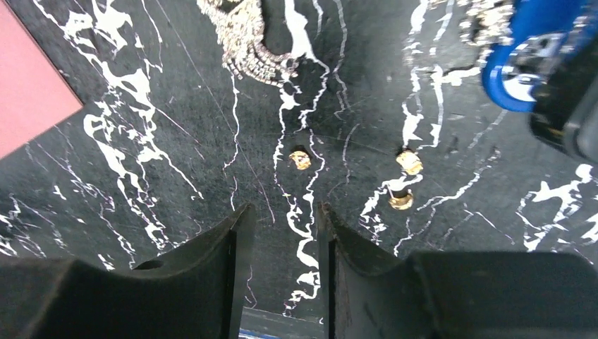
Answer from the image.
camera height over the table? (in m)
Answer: 0.146 meters.
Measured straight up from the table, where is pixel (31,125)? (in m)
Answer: 0.035 meters.
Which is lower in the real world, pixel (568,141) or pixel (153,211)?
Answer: Pixel (153,211).
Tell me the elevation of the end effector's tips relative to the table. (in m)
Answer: 0.045 meters.
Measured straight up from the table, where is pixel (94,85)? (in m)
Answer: 0.000 meters.
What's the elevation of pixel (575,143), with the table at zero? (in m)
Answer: 0.060 meters.
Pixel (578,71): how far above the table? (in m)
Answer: 0.049 meters.
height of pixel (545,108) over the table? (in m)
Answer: 0.046 meters.
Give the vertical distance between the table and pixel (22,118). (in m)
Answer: 0.036 meters.
